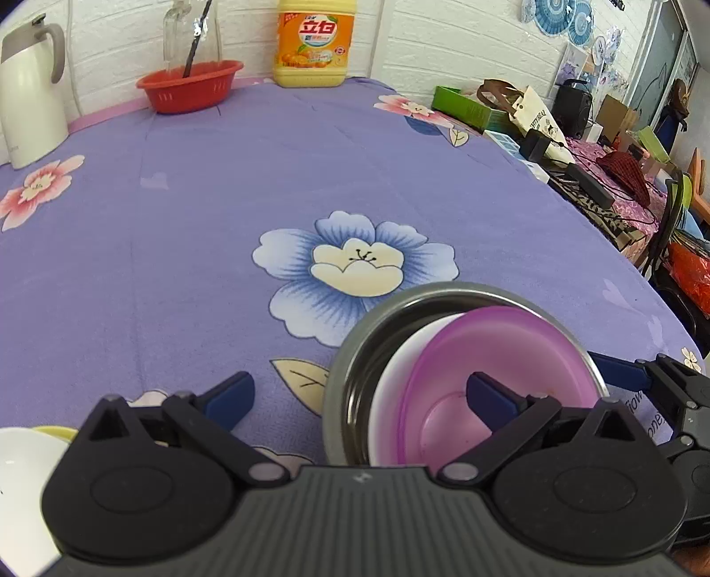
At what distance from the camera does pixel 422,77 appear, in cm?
approx. 72.8 cm
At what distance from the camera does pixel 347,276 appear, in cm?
approx. 21.6 cm
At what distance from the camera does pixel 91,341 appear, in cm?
approx. 14.8 cm
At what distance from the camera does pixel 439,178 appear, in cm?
approx. 32.8 cm
